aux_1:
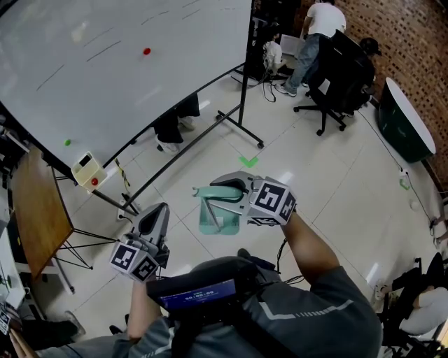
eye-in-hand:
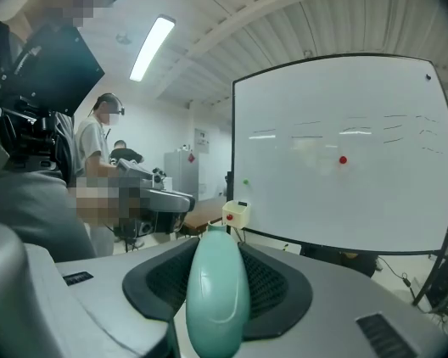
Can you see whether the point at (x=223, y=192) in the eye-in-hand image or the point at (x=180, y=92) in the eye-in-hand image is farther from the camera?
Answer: the point at (x=223, y=192) in the eye-in-hand image
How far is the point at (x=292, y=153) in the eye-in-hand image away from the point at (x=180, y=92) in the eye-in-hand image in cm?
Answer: 354 cm
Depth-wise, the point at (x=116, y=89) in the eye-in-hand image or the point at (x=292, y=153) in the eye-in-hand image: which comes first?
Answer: the point at (x=292, y=153) in the eye-in-hand image
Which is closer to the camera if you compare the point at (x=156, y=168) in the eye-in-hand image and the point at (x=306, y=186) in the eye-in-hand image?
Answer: the point at (x=306, y=186) in the eye-in-hand image
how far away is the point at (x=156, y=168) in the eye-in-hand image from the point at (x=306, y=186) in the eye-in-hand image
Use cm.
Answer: 228 cm
